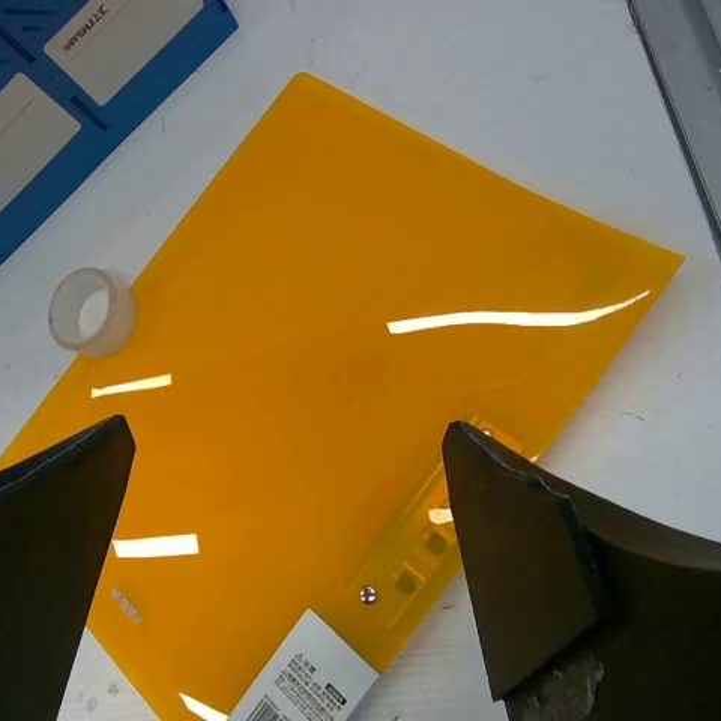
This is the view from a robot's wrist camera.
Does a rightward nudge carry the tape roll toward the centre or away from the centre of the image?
toward the centre
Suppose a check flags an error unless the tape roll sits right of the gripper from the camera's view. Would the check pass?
no
